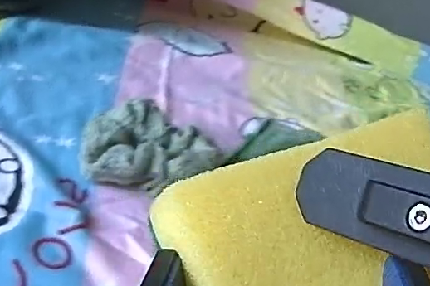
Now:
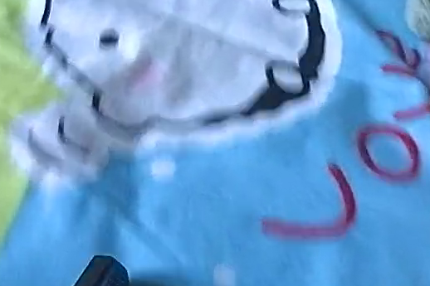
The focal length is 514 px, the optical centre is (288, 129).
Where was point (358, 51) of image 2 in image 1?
[41, 194]
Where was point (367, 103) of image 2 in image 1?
[42, 225]
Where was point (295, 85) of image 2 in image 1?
[1, 216]
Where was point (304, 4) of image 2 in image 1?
[14, 166]
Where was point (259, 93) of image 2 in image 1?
out of view
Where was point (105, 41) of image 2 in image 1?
out of view
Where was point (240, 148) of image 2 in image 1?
out of view
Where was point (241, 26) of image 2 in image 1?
out of view
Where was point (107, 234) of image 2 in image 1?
out of view
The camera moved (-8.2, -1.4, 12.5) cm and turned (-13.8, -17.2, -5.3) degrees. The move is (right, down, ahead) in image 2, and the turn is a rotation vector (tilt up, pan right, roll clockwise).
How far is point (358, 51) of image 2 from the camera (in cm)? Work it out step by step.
In image 1: (41, 194)
Lens distortion: too large to triangulate
Depth by eye ≈ 18.7 cm
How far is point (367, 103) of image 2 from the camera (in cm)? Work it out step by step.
In image 1: (42, 225)
Lens distortion: too large to triangulate
Depth by eye ≈ 17.4 cm
